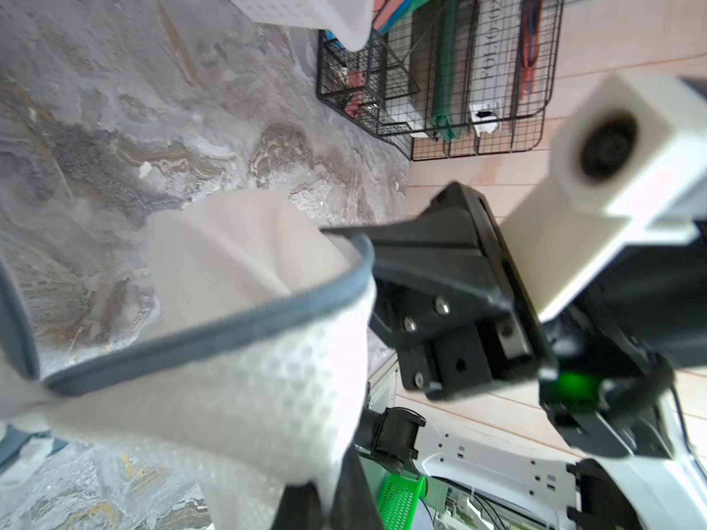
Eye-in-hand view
Question: What distance is pixel 58,236 from the camera at? Round it.
Answer: 16 cm

Question: What distance is pixel 39,255 from the camera at? Round it.
Answer: 15 cm

Question: What distance is pixel 536,328 from the camera at? Round it.
Answer: 14 cm

Question: What distance is pixel 465,116 from the camera at? Round it.
Answer: 49 cm

Question: What distance is pixel 336,153 from the camera at? Round it.
Answer: 43 cm

Question: What distance is pixel 111,248 from the camera at? Round it.
Answer: 19 cm

